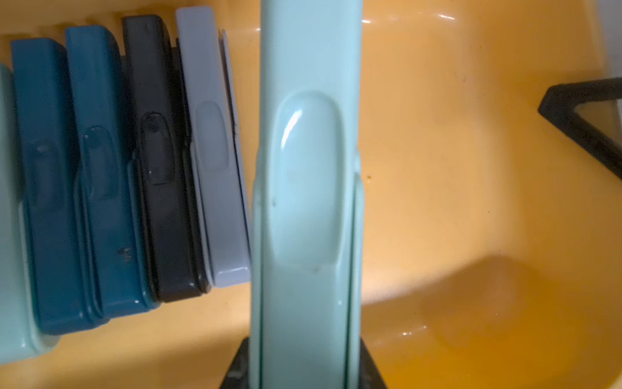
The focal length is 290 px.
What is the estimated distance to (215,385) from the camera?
182 mm

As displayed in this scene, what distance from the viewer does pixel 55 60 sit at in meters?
0.142

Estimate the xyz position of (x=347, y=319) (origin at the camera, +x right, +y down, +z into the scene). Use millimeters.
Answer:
(9, 29, 73)

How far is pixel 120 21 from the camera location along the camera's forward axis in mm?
155

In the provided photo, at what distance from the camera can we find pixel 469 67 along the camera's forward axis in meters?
0.211

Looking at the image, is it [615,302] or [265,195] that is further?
[615,302]

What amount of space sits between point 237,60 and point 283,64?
0.139 metres

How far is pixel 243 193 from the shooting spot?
15.5cm

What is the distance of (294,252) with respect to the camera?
0.219 ft

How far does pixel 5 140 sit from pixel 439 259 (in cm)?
25.6

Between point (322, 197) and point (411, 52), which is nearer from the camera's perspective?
point (322, 197)

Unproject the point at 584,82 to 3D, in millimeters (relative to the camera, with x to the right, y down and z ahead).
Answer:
(145, -56, 155)

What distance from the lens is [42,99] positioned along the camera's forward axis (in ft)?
0.454

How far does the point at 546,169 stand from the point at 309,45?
0.200 metres

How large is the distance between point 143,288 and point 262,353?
0.345 ft

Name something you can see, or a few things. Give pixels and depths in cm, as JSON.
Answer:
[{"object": "mint green pruning pliers", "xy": [309, 177], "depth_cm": 6.5}]

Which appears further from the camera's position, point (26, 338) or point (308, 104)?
point (26, 338)

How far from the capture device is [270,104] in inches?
2.45
